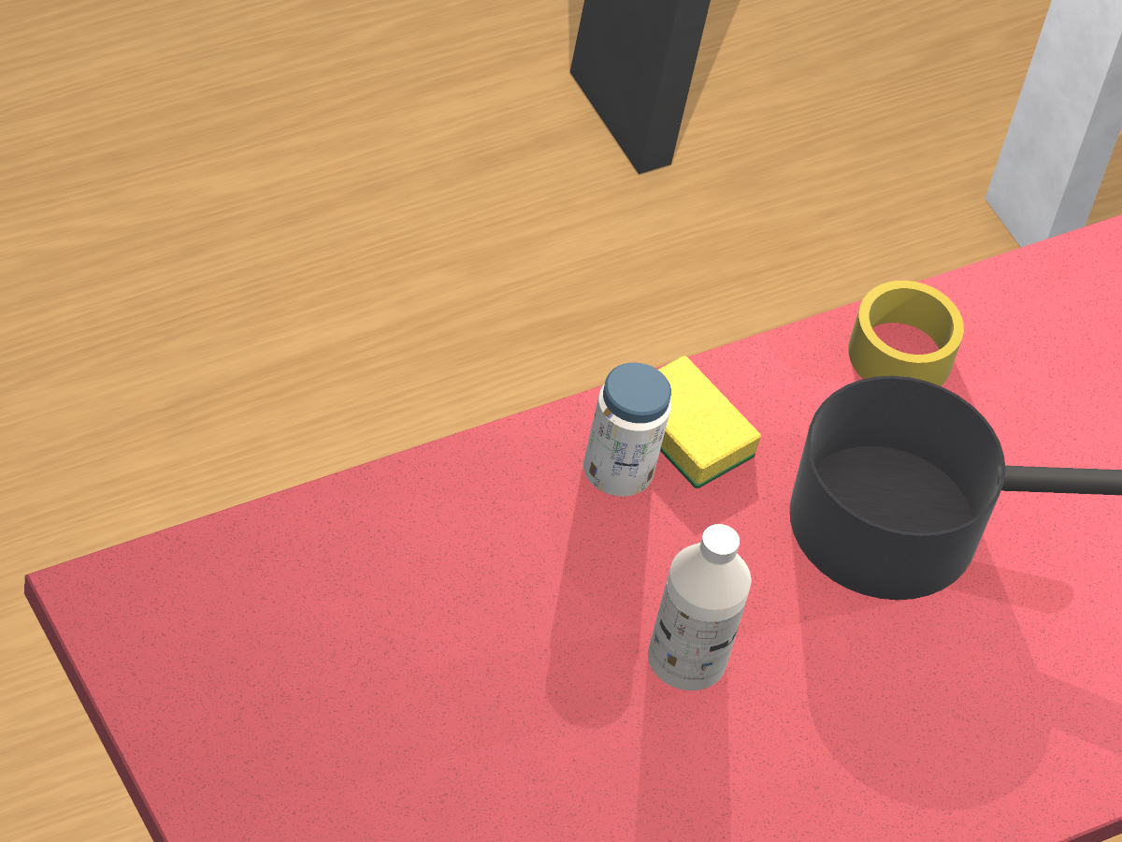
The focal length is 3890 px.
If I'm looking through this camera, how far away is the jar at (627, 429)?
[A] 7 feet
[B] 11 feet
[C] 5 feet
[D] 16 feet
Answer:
[B] 11 feet
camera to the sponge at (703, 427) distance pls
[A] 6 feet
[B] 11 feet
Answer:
[B] 11 feet
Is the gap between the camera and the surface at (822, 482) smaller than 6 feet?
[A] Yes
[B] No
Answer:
[B] No
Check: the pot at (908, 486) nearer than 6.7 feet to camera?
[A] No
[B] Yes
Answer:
[A] No
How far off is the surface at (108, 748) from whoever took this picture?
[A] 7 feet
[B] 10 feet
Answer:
[B] 10 feet
